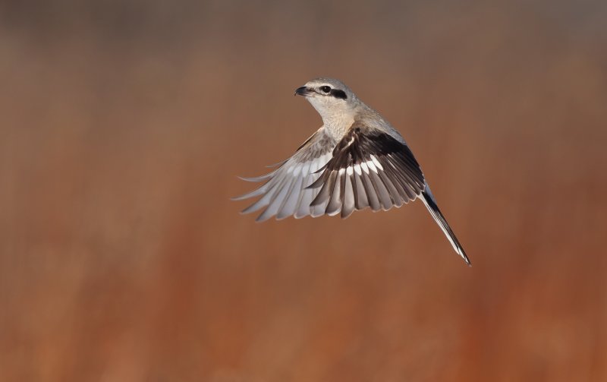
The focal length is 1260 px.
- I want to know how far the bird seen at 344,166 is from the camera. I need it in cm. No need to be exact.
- I'd estimate 117 cm.
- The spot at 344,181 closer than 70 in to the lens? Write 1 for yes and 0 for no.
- 1
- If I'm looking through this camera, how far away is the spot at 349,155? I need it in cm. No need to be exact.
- Around 118 cm.
